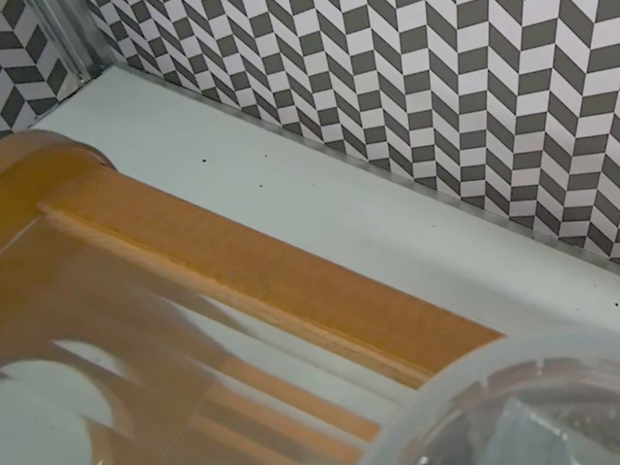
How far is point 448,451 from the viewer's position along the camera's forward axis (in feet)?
0.29

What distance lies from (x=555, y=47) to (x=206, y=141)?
36.0cm

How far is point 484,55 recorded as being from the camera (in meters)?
0.40

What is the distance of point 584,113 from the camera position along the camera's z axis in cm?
37.8

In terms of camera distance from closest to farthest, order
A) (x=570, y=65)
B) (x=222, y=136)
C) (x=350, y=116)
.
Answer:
(x=570, y=65), (x=350, y=116), (x=222, y=136)

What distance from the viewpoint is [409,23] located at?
417mm

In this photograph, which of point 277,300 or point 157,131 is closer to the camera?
point 277,300

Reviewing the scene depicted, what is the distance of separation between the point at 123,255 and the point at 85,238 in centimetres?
1.3

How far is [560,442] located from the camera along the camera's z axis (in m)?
0.09

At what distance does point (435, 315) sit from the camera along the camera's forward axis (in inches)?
6.60

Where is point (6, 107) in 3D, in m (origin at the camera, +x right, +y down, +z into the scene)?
(-0.269, -0.117, 0.688)

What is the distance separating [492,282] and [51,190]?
1.137 ft

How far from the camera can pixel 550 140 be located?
1.360 feet

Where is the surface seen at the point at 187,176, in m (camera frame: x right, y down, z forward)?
(-0.098, -0.049, 0.600)

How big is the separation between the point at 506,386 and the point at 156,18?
1.843 feet

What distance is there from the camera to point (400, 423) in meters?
0.09

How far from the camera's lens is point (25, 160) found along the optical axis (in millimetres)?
205

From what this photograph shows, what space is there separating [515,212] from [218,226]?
36.1 cm

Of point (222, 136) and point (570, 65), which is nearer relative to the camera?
point (570, 65)

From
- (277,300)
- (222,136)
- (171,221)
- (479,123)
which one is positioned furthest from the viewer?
(222,136)

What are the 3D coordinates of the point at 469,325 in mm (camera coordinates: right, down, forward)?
(43, 24, 164)
